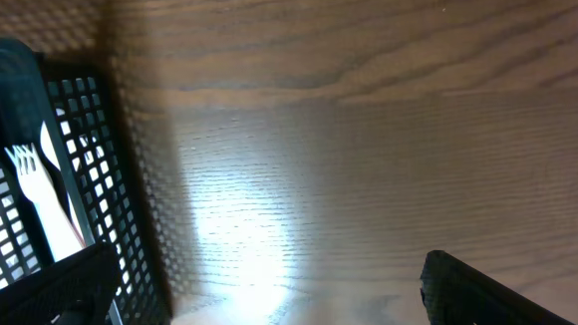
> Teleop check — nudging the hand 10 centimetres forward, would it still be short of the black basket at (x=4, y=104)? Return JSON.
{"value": true}
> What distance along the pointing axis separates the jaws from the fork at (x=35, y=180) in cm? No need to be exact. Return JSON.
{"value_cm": 16}
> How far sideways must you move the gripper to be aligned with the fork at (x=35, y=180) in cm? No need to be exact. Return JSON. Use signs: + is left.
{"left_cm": 20}
